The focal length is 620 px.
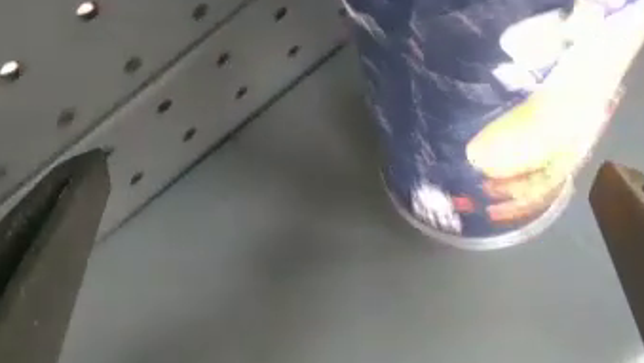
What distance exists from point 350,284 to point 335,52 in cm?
9.3

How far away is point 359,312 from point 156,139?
92mm

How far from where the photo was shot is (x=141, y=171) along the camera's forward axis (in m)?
0.221

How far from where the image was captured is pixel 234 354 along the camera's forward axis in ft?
0.700

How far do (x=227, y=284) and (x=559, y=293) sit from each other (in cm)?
11.4

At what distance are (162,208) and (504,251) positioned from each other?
126 millimetres

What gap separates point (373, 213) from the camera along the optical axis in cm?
22.6

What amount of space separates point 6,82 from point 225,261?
9.8 cm

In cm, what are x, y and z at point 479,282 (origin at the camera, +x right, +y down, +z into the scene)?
(5.4, 3.4, 21.3)

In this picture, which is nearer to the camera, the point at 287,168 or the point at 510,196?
the point at 510,196

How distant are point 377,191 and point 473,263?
0.043 metres

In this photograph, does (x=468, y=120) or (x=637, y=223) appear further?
(x=468, y=120)

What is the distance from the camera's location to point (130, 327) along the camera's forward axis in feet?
0.727

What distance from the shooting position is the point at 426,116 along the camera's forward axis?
14.8 cm

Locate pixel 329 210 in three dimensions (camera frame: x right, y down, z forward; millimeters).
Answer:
(3, 11, 228)

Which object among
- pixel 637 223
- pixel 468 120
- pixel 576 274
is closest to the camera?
pixel 637 223

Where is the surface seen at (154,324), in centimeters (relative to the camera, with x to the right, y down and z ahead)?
(-6.0, 5.1, 22.1)

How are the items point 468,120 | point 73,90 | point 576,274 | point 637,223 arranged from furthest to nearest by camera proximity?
point 576,274 > point 73,90 > point 468,120 > point 637,223

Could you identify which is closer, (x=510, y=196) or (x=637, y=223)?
(x=637, y=223)

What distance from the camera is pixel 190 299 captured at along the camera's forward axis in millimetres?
222

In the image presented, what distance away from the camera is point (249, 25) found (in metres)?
0.204

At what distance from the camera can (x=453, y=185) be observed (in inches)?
6.71

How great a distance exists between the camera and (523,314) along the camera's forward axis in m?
0.208
